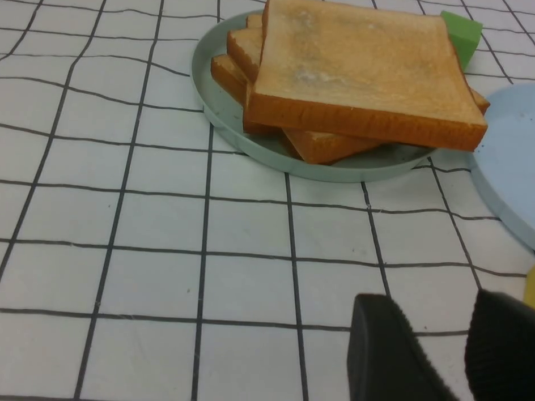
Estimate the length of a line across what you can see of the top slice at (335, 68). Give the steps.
Real size ≈ 12.6 cm
Edge pixels: (262, 58), (468, 87)
Size in the image = sqrt((468 - 262)^2 + (87 - 58)^2) = 208 px
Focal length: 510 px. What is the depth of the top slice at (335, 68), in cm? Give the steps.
Depth = focal length * real size / size in the image = 510 * 12.6 / 208 = 30.9 cm
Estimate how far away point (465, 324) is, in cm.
26.3
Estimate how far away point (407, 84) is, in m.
0.302
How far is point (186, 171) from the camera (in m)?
0.314
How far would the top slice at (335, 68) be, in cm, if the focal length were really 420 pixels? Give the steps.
Depth = focal length * real size / size in the image = 420 * 12.6 / 208 = 25.4 cm
